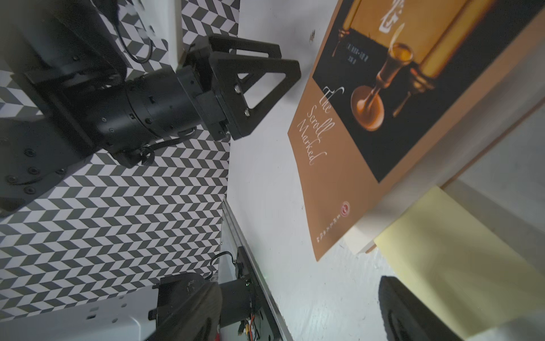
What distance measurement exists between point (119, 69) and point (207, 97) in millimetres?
75

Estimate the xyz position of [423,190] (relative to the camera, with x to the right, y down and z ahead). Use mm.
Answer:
(80, 7, 107)

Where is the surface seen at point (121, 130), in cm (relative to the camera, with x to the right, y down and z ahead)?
(-14.7, -3.9, 17.5)

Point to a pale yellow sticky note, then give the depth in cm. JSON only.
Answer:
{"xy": [456, 265], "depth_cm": 9.5}

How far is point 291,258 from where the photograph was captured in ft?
0.779

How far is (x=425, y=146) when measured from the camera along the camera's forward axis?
0.079 meters

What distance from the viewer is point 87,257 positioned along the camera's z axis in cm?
47.8

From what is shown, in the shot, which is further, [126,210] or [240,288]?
[126,210]

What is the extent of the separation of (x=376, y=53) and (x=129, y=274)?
2.388 ft

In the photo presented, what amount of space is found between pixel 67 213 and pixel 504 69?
2.217ft

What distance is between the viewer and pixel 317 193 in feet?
0.468

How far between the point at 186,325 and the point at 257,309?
28.2 centimetres

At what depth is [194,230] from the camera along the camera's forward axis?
0.587 meters

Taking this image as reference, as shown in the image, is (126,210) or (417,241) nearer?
(417,241)

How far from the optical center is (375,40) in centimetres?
10.5

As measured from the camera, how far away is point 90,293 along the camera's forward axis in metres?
0.513

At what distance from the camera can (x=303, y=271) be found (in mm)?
215

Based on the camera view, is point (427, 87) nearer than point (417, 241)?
Yes
